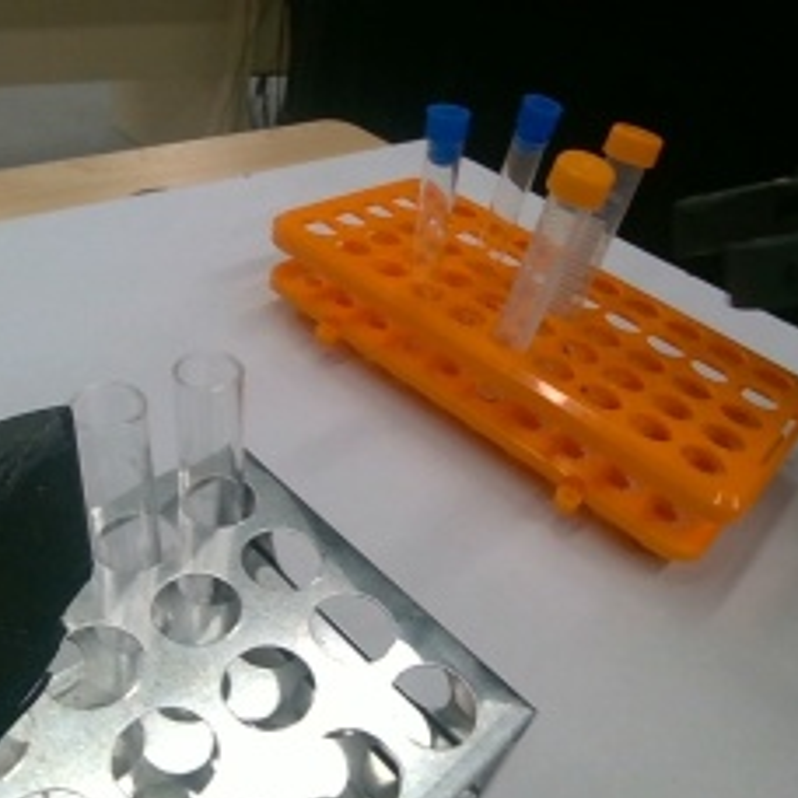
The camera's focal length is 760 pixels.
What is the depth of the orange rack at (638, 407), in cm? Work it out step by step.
Physical size ≈ 23.9 cm
Edges: (274, 222), (760, 486)
Size in the image = √((760 - 274)² + (486 - 222)²) = 553 px
Depth = focal length × physical size / size in the image = 760 × 23.9 / 553 = 32.8 cm
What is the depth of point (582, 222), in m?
0.269
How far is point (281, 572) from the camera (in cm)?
17.5
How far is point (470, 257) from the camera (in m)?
0.375
